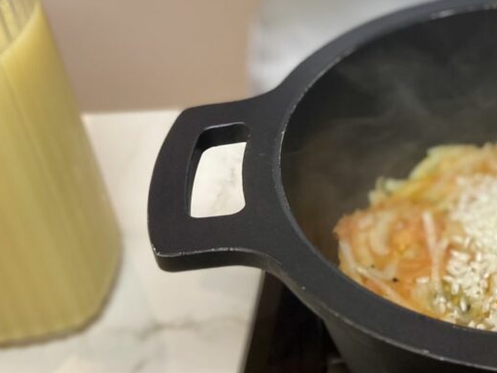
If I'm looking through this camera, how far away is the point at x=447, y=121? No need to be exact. 63 centimetres
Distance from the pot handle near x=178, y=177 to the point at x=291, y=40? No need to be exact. 35 centimetres
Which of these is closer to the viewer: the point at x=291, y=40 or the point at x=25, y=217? The point at x=25, y=217
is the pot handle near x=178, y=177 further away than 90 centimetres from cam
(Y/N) N
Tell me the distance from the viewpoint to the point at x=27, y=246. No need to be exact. 53 centimetres
